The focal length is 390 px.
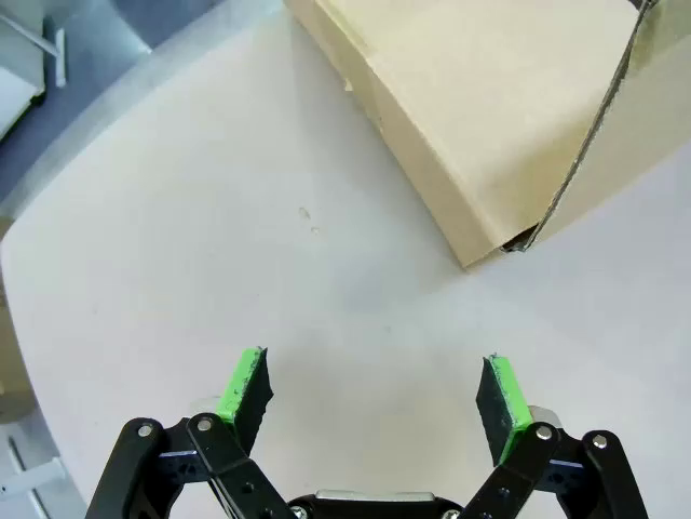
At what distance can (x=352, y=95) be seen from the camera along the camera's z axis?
257 mm

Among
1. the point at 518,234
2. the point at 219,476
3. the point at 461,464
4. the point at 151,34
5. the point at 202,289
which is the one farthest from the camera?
the point at 151,34

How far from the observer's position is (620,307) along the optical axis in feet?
0.703

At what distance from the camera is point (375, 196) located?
24.8cm

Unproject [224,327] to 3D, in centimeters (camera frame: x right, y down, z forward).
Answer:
(-8.2, 4.2, 25.5)

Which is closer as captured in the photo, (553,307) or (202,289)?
(553,307)

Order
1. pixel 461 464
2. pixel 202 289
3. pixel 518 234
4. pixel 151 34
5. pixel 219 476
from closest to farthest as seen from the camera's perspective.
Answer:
pixel 219 476, pixel 518 234, pixel 461 464, pixel 202 289, pixel 151 34

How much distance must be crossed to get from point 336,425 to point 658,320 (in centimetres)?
23.3

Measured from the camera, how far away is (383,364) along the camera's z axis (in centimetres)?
23.7

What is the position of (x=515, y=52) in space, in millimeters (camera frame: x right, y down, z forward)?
(71, -89, 136)

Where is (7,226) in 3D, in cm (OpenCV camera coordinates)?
(-148.2, -17.1, 124.6)

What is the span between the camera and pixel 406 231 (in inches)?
9.54

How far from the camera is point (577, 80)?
0.429ft

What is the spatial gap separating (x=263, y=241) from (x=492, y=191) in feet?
0.539

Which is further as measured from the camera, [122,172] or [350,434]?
[122,172]

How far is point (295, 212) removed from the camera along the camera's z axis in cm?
25.5

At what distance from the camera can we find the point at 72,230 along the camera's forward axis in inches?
11.31

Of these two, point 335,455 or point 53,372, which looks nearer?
point 335,455

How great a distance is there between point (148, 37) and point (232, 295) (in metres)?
1.723

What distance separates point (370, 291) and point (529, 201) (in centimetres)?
12.9

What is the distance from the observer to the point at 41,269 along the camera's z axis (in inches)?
11.44

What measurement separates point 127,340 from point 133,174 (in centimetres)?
13.2

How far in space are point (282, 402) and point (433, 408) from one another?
0.319ft
